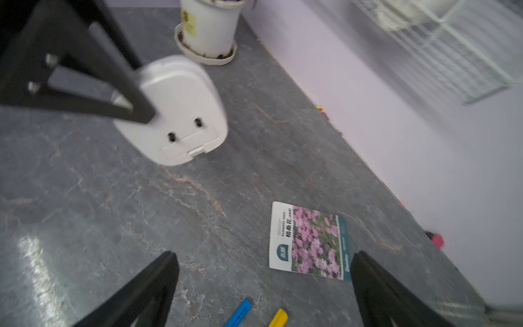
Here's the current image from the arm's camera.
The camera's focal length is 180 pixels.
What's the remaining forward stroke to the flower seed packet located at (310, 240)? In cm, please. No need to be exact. 19 cm more.
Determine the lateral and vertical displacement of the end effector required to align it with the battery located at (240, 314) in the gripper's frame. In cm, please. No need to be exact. To center the battery located at (240, 314) on the tool axis, the gripper moves 3 cm left and 22 cm down.
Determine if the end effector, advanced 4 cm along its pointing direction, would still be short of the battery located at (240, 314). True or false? True
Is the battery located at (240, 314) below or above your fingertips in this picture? The battery located at (240, 314) appears below the fingertips in the picture.
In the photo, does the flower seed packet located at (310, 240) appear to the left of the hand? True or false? False
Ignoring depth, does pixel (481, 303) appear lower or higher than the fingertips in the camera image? Pixel (481, 303) is lower in the camera image.
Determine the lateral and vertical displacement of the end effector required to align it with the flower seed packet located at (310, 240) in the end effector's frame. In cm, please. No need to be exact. The gripper should go 9 cm right and 20 cm down.
